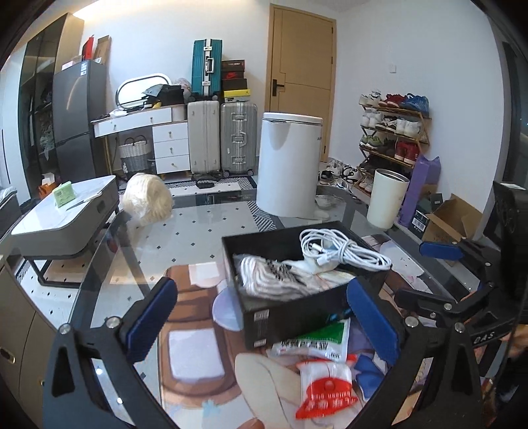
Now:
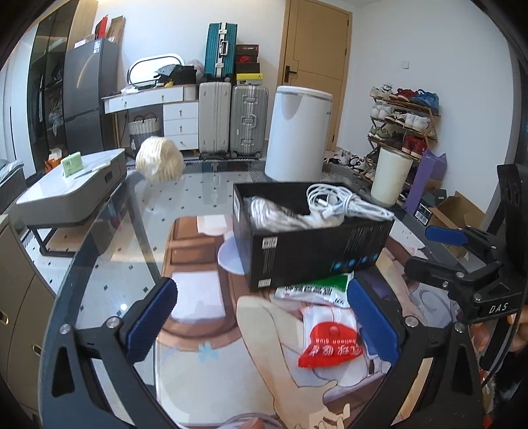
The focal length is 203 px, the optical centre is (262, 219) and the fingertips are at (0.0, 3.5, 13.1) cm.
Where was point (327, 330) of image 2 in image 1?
[323, 385]
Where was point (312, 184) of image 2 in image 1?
[304, 229]
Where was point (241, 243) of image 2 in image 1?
[234, 298]
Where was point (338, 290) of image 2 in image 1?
[334, 343]
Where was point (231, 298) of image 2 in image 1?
[229, 357]
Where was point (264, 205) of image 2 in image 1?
[255, 268]
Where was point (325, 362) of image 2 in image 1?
[321, 413]
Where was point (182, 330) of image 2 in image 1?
[185, 389]
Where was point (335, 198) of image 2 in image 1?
[329, 243]
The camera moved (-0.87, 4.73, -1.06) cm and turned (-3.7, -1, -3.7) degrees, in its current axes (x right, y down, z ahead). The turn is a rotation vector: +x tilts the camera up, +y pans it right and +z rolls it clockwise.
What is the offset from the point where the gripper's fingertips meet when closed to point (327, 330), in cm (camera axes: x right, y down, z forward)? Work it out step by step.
Same point in image 1: (323, 385)
Lens distortion: too large to triangulate
Estimated depth ≈ 14.7 cm
Right of the camera ≈ 5.5 cm
Down from the camera ≈ 9.4 cm
From the fingertips = (right, down, depth) - fingertips = (5.5, 9.4, 14.7) - (0.0, 3.5, 13.1) = (5.5, 5.9, 1.6) cm
If I closed now, would that point be between the fingertips? no
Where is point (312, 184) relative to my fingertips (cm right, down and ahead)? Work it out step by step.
Same point in image 1: (304, 229)
Lens distortion: small
Corrected for the turn = (304, 229) rotated by (3.7, 1, 3.7) degrees = (307, 219)
Shift in y = 219 - 184 = 35 px
Pixels from centre = 219 - 219 = 0 px
Depth = (focal length · move down - pixels from centre · move ahead) / shift = (203 · 4.73 - 0 · (-1.06)) / 35 = (960.19 - 0) / 35 = 960.19 / 35 = 27.4 cm
Right of the camera ≈ 6.9 cm
Down from the camera ≈ -4.8 cm
From the fingertips = (right, down, depth) - fingertips = (6.9, -4.8, 27.4) - (0.0, 3.5, 13.1) = (6.9, -8.3, 14.3) cm
If I closed now, would that point be between the fingertips? no
